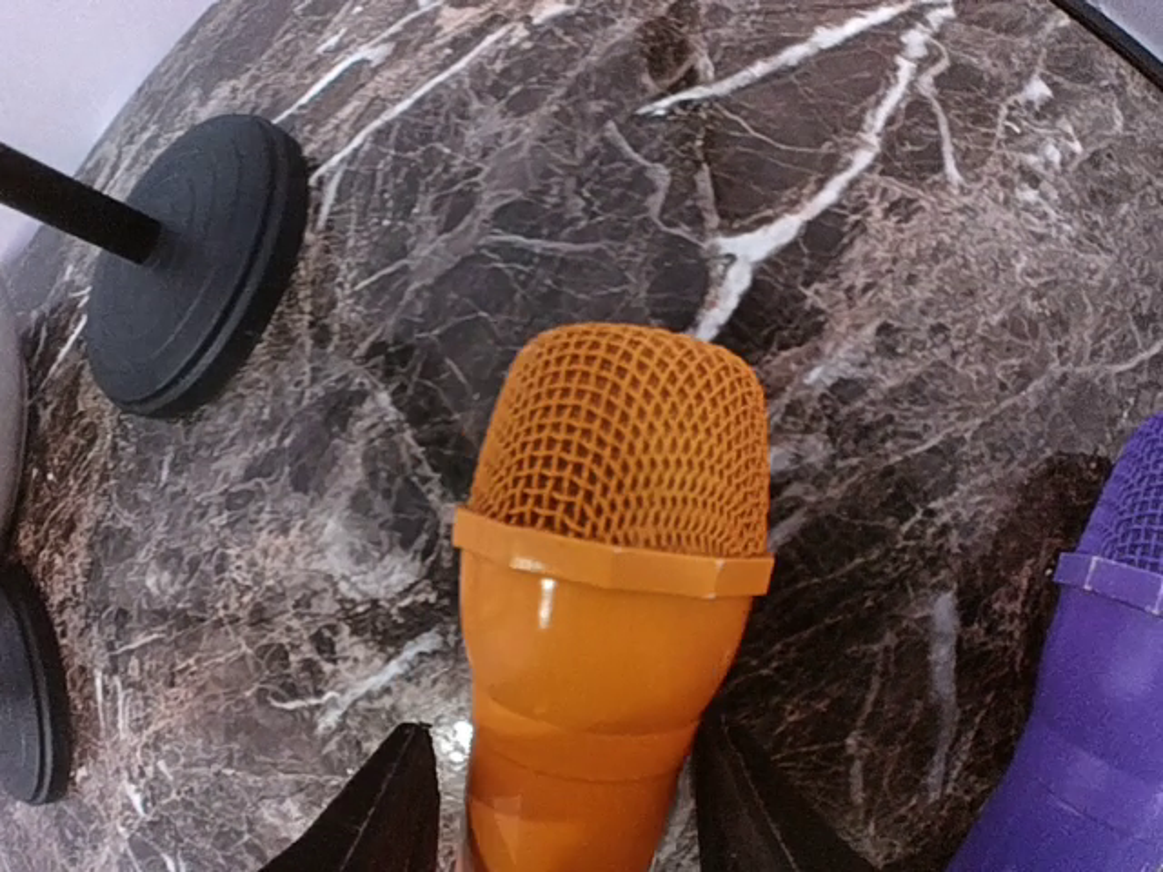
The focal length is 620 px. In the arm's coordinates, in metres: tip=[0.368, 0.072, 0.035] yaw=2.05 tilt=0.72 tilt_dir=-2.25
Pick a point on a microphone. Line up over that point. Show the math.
Microphone: at (611, 527)
Going straight down, the gripper lands at: (567, 753)
Gap right in the picture ≈ 0.014 m
Gap up in the picture ≈ 0.036 m
Picture right, in the arm's axes = (cos(yaw), sin(yaw)) = (cos(2.05), sin(2.05)) = (-0.461, 0.887)
Picture up, in the arm's axes = (-sin(yaw), cos(yaw)) = (-0.887, -0.461)
Move = gap right * picture right + gap up * picture up = 0.014 * (-0.461, 0.887) + 0.036 * (-0.887, -0.461) = (-0.038, -0.004) m
Goal = tip + move = (0.368, 0.072) + (-0.038, -0.004) = (0.330, 0.068) m
Length of the move = sqrt((-0.038)^2 + (-0.004)^2) = 0.038 m
Lined up before moving (within 0.02 m)? 0.038 >= 0.02, so no
